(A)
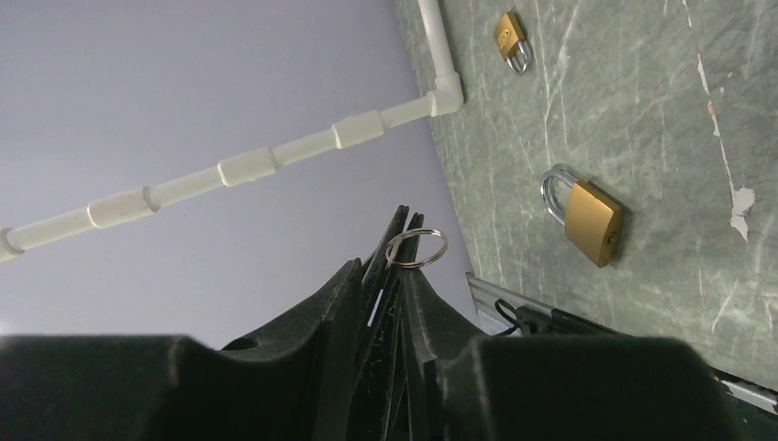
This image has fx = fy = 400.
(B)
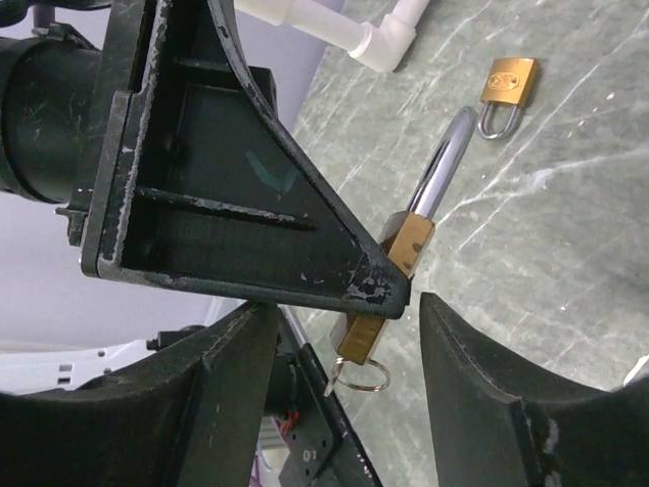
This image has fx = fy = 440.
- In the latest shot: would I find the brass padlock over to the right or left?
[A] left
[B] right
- B
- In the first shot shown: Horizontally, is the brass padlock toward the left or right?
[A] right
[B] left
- A
